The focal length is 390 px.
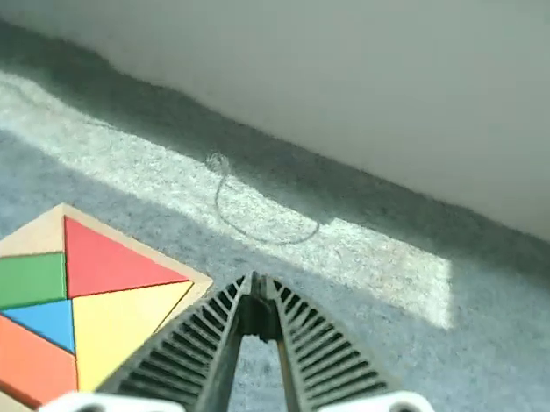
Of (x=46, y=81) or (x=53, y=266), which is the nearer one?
(x=53, y=266)

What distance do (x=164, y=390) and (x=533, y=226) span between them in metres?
0.423

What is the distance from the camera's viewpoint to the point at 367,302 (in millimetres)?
285

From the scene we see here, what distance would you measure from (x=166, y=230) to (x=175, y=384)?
0.673ft

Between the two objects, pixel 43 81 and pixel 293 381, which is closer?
pixel 293 381

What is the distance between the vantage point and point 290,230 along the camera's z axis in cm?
32.2

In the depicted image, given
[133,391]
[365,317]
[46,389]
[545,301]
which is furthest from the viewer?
[545,301]

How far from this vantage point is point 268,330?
113 mm

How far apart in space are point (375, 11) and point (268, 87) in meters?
0.126

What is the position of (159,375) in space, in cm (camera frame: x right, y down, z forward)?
(-2.4, 3.5, 8.3)

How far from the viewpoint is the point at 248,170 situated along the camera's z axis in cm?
36.8

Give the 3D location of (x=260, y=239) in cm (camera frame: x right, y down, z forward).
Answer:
(-1.1, 2.6, 30.2)

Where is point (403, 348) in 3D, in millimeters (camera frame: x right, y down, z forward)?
(86, 95, 262)

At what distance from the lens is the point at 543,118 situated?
13.26 inches

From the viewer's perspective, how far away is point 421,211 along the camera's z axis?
1.341 feet

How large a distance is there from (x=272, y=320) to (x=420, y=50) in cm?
31.0

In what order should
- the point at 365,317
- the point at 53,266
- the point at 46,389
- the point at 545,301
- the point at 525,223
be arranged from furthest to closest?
1. the point at 525,223
2. the point at 545,301
3. the point at 365,317
4. the point at 53,266
5. the point at 46,389

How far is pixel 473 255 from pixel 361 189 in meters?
0.123

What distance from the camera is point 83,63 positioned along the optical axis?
0.423 m

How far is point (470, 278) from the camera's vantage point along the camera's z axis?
34.5 centimetres

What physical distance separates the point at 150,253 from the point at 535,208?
0.361 meters

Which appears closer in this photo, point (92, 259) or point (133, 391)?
point (133, 391)

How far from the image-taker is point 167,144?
0.359 m
